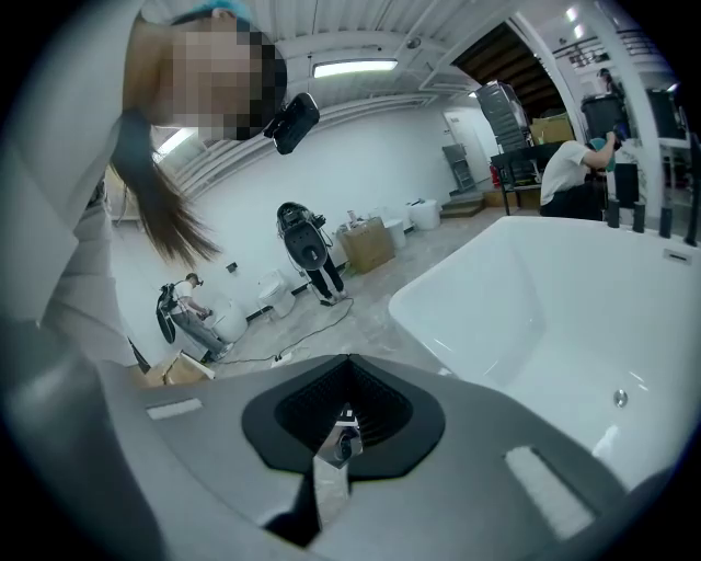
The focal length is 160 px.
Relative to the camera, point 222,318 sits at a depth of 217.5cm.
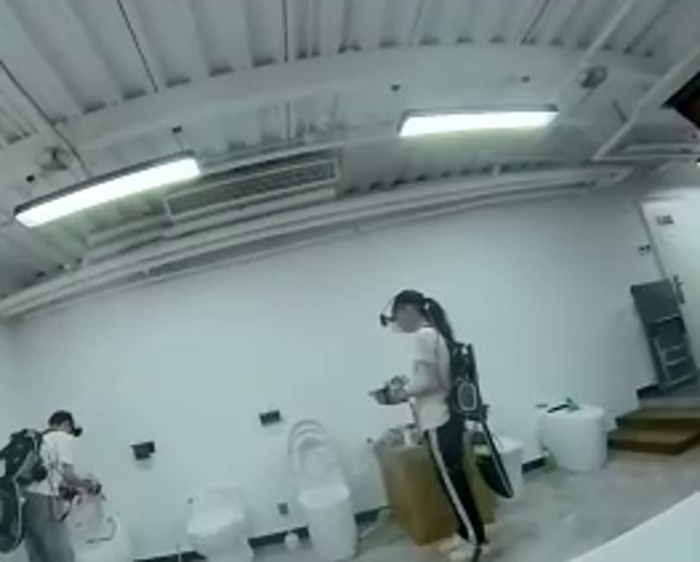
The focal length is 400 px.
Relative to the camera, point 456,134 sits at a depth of 332.5cm.
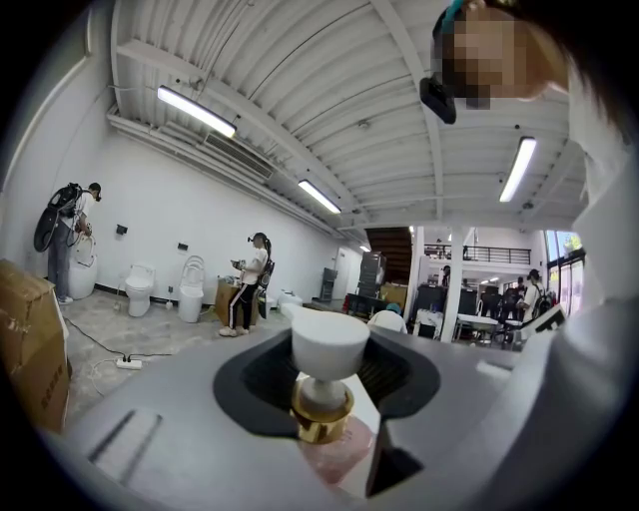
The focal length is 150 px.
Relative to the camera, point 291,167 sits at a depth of 243.5cm.
